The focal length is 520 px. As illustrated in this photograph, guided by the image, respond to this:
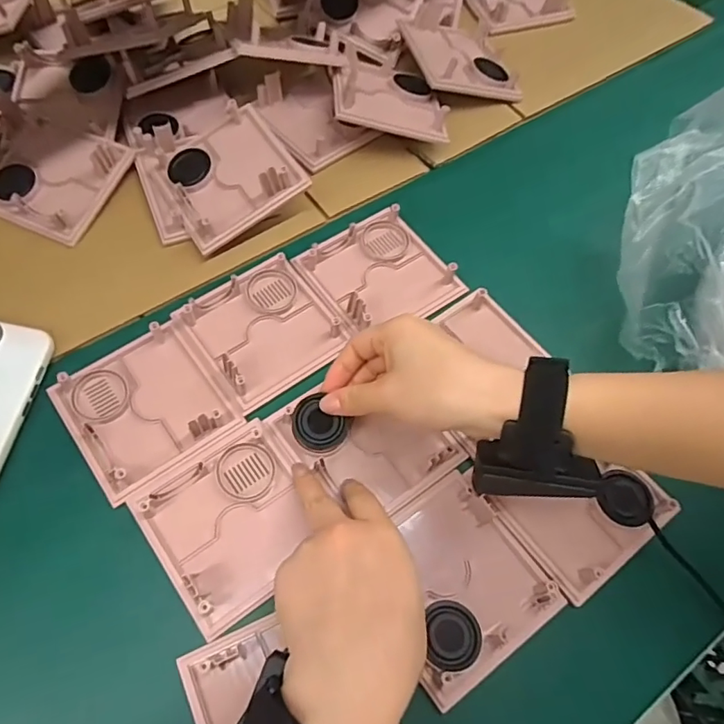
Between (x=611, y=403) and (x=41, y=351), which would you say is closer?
(x=611, y=403)

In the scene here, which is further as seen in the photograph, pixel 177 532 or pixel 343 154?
pixel 343 154

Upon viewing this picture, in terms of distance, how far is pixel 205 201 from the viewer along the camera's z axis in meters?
0.438

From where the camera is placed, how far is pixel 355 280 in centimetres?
44.1

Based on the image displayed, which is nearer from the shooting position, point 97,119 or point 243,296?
point 243,296

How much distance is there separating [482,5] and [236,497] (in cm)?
61.0

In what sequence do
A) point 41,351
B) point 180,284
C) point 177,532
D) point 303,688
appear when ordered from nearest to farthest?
point 303,688 < point 177,532 < point 41,351 < point 180,284

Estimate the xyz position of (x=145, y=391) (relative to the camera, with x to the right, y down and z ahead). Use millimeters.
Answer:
(-162, 23, 370)

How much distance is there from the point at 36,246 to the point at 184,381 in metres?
0.187

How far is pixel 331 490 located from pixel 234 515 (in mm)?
67

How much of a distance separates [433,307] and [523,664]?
0.267 meters

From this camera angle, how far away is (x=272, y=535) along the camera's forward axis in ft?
1.109

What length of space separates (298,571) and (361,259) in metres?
0.276

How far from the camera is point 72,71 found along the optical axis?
47.7 cm

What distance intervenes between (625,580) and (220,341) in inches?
12.89

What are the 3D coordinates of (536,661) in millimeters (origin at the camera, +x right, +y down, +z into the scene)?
(112, 197, 344)

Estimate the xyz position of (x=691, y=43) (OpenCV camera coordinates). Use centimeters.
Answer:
(38.3, -37.4, 69.9)

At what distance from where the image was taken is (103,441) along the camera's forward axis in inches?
13.53

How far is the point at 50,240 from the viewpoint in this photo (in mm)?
422

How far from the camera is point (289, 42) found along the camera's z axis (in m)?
0.495

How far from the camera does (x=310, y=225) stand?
18.30 inches

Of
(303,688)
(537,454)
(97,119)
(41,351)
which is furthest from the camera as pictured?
(97,119)

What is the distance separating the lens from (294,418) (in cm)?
35.8
